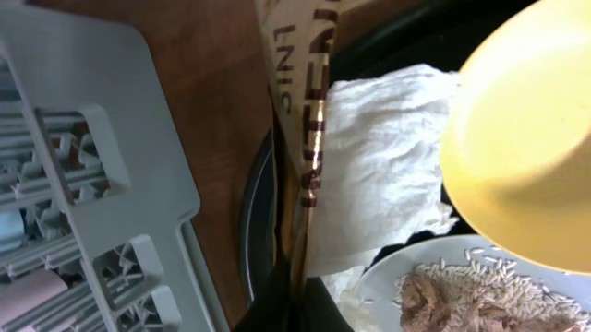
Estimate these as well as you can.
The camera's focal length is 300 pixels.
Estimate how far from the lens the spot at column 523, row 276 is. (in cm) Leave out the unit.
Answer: 17.5
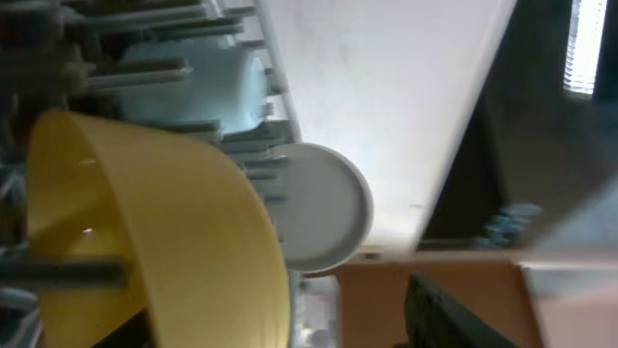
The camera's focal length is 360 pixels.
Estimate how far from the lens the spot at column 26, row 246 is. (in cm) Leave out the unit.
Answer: 16.2
